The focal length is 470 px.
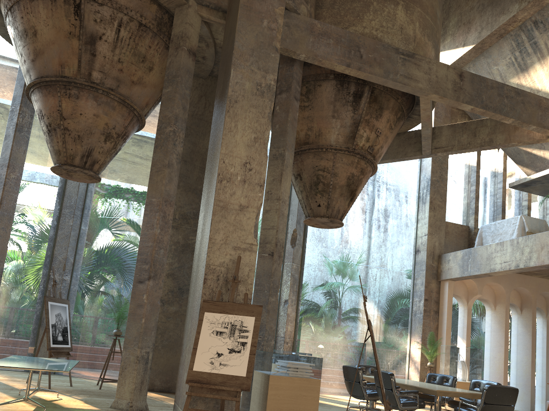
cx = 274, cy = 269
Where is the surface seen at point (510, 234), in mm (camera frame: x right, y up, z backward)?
(5785, 858, -11541)

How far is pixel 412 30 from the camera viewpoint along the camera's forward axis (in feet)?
27.5

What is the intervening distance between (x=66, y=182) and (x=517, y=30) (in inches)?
447

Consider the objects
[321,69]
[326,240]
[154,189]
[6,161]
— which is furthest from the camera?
[326,240]

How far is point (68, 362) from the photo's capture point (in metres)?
6.97

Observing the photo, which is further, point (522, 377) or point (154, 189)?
point (522, 377)

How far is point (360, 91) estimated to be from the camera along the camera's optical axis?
862 centimetres

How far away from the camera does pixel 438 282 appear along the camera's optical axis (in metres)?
12.9

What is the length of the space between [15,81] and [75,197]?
38981 mm

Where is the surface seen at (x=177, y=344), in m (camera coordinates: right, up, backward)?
(-1.89, -1.48, -9.21)

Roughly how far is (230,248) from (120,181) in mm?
45363

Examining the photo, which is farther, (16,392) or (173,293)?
(173,293)

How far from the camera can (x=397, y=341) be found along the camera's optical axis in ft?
163

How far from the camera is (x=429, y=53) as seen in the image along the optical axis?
8.73m

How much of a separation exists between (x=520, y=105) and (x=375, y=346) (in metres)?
6.19

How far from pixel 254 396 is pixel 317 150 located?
4802mm

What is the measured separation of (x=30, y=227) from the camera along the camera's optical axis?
3634 centimetres

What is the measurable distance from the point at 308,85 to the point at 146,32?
2932 mm

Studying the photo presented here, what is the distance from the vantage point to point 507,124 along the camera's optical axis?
9778mm

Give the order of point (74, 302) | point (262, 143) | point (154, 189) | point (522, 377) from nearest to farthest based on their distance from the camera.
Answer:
point (262, 143) < point (154, 189) < point (522, 377) < point (74, 302)

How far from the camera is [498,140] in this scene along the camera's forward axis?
9813 mm

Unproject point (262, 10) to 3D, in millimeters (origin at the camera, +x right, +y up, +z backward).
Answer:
(-162, 3474, -6317)
